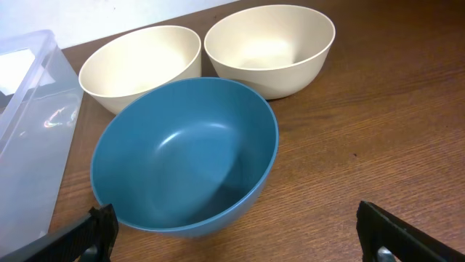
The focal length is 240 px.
Moving straight along its axis, the tool tip reaches the level of the blue bowl at <185, 157> after 165 mm.
The left/right gap between the gripper fingers and the blue bowl at <185, 157> measures 53 mm to the left.
